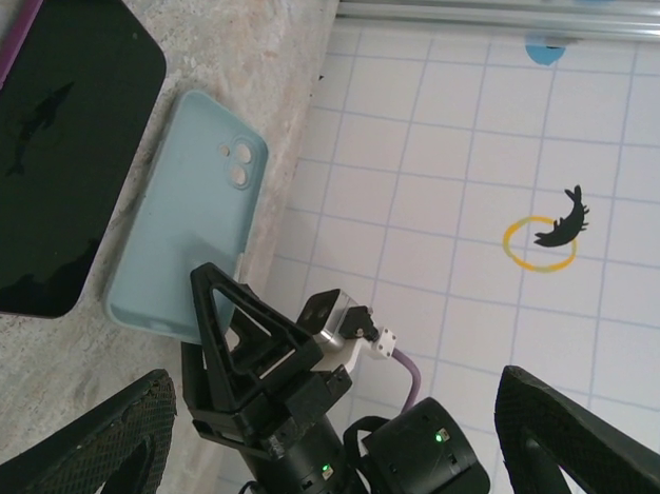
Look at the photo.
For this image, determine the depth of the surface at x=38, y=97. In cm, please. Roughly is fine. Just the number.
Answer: 16
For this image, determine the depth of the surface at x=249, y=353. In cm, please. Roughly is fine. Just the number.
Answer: 25
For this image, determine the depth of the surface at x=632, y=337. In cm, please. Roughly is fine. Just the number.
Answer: 45
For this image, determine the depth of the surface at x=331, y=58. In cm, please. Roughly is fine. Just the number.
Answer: 58
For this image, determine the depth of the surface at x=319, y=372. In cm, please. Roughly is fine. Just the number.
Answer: 25
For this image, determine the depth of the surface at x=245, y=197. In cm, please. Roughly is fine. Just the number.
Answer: 36
